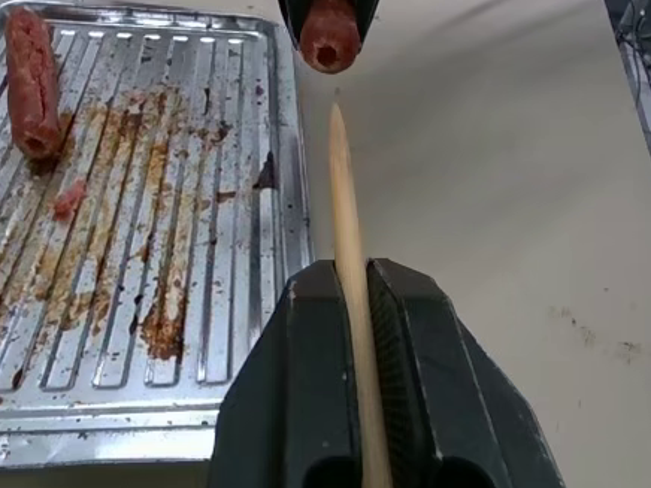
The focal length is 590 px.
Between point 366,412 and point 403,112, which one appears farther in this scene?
point 403,112

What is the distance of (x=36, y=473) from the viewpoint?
0.437 feet

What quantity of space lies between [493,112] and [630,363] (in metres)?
0.13

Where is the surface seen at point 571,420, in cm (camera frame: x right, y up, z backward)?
(6.4, -4.6, -15.6)

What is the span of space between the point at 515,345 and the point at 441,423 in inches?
4.68

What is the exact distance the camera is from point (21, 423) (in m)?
0.14

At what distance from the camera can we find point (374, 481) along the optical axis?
0.07 meters

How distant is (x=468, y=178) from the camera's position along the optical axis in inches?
8.83

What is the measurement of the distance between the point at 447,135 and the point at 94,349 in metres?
0.16

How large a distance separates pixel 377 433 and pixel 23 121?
0.18m

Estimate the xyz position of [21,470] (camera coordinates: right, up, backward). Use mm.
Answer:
(-66, -49, -125)

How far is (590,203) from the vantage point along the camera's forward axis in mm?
220

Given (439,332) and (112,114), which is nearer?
(439,332)

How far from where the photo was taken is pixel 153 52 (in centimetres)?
27.0

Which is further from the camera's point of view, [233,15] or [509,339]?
[233,15]

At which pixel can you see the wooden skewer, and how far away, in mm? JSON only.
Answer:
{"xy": [344, 218], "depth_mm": 116}

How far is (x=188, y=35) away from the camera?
11.18 inches

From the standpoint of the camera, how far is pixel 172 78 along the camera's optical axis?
257mm
